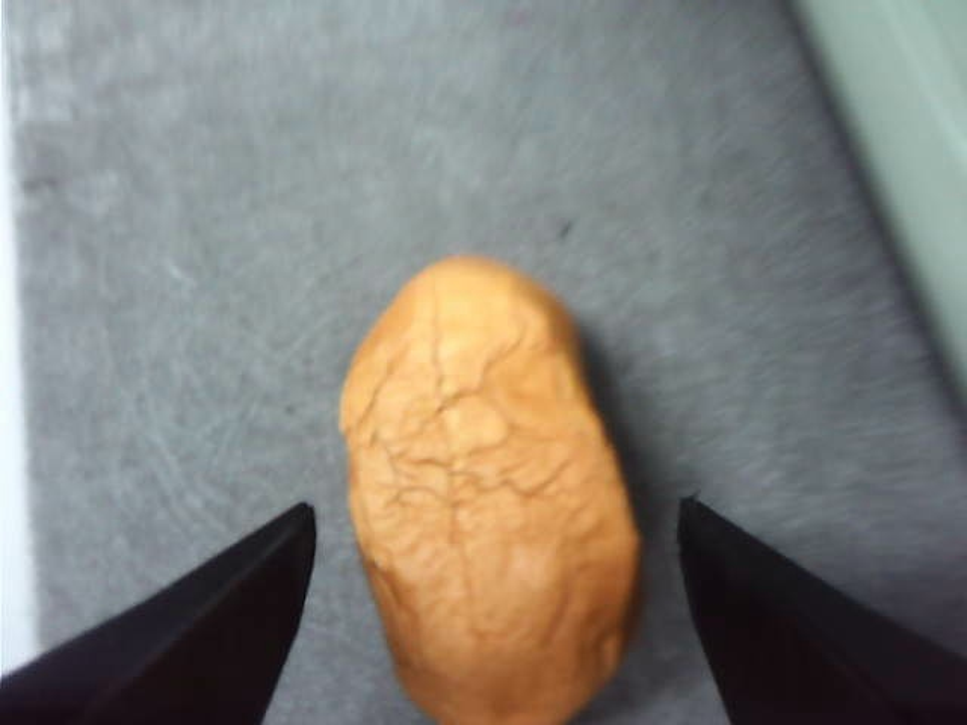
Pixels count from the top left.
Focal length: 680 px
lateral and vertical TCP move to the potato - left: 0.3 centimeters, up: 0.7 centimeters
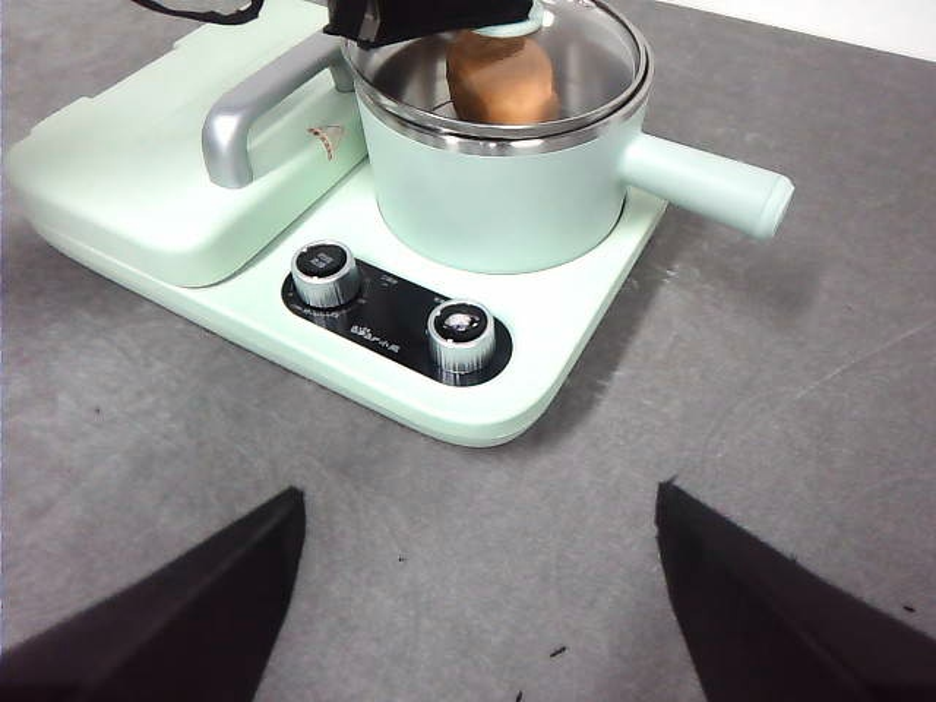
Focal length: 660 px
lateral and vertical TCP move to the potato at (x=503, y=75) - right: 1.2 centimeters, up: 8.0 centimeters
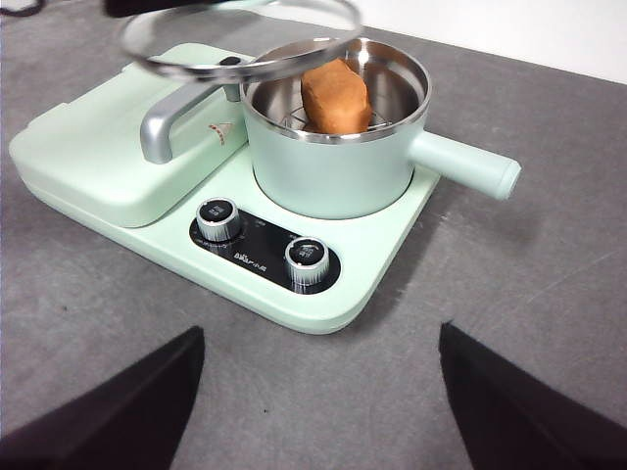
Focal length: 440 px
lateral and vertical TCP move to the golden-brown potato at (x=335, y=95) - right: 1.1 centimeters, up: 4.7 centimeters
